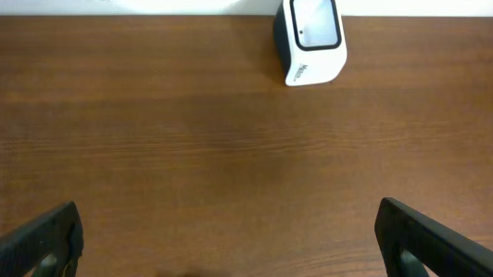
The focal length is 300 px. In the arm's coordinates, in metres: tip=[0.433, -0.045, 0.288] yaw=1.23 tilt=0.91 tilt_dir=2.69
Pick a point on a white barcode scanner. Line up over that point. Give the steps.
White barcode scanner: at (309, 36)
Going straight down, the gripper lands at: (194, 246)
Offset right in the picture ≈ 0.146 m
Offset up in the picture ≈ 0.281 m
Picture right, in the arm's axes = (cos(yaw), sin(yaw)) = (cos(1.23), sin(1.23)) = (0.334, 0.942)
Picture up, in the arm's axes = (-sin(yaw), cos(yaw)) = (-0.942, 0.334)
Move = offset right × picture right + offset up × picture up = 0.146 × (0.334, 0.942) + 0.281 × (-0.942, 0.334) = (-0.216, 0.231) m
Target = tip + move = (0.433, -0.045) + (-0.216, 0.231) = (0.217, 0.186) m
Distance to move = √((-0.216)² + 0.231²) = 0.316 m
Already lined up (within 0.02 m)? 0.316 ≥ 0.02, so no
